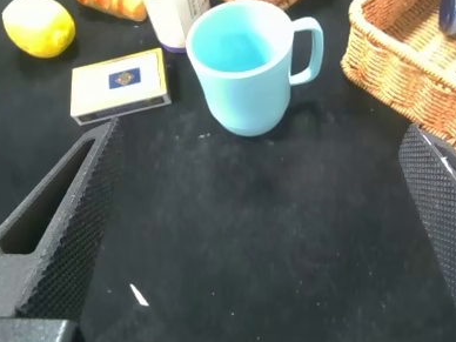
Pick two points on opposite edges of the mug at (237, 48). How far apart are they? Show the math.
Actual size ≈ 9.4 cm
Endpoints: (200, 18), (291, 91)
Size in pixels = √((291 - 200)² + (91 - 18)²) = 117 px
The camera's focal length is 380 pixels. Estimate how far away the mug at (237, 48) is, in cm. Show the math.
Depth = focal length · actual size / size in pixels = 380 · 9.4 / 117 = 30.5 cm
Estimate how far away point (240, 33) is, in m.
0.320
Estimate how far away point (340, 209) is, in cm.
30.9
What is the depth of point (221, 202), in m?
0.325
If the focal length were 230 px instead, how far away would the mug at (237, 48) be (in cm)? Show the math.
Depth = focal length · actual size / size in pixels = 230 · 9.4 / 117 = 18.5 cm
